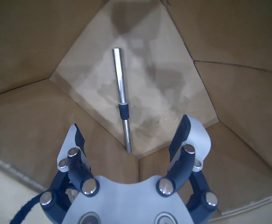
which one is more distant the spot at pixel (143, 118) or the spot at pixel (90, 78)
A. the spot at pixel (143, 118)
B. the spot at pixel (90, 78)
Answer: A
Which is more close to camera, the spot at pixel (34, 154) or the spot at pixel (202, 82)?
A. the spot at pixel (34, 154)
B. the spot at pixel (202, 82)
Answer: A
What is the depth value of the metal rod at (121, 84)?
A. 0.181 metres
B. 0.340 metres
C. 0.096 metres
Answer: A
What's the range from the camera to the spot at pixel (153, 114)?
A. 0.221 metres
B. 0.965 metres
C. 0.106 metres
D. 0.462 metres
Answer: A
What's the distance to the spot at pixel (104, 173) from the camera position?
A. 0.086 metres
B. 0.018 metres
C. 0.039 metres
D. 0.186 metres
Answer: D
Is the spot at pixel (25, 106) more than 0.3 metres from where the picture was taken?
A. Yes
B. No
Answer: B
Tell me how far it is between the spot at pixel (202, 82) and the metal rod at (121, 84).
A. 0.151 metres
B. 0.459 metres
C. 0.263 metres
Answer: A
